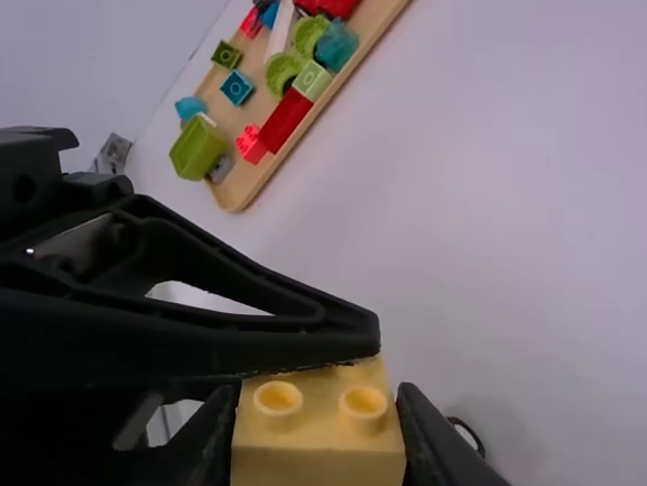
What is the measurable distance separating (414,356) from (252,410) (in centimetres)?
22.9

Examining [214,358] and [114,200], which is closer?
[214,358]

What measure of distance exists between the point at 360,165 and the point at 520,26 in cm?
15.7

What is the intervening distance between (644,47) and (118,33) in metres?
0.678

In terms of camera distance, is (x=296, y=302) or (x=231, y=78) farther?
(x=231, y=78)

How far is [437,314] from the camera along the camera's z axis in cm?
29.2

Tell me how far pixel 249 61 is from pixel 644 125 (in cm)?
45.2

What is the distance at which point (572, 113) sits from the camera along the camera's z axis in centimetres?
27.8

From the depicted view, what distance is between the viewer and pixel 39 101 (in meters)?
0.693

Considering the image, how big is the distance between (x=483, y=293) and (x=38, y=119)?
749 mm

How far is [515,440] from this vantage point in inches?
9.39

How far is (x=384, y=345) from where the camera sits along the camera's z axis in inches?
12.26

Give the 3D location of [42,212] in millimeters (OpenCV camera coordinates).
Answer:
(-72, -8, 111)

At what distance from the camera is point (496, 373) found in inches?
10.11

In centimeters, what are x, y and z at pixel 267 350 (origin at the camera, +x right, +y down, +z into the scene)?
(-1.1, 2.1, 8.6)

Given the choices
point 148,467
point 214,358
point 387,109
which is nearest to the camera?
point 148,467

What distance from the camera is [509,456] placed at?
238 millimetres

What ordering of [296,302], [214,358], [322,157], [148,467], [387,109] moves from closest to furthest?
1. [148,467]
2. [214,358]
3. [296,302]
4. [387,109]
5. [322,157]

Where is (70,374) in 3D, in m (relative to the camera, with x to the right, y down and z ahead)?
(-0.046, 0.024, 0.077)

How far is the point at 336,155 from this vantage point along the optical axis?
40.8 centimetres

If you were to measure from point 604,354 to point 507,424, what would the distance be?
0.064 metres

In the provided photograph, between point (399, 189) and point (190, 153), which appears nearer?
point (399, 189)

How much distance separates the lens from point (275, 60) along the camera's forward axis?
462 mm
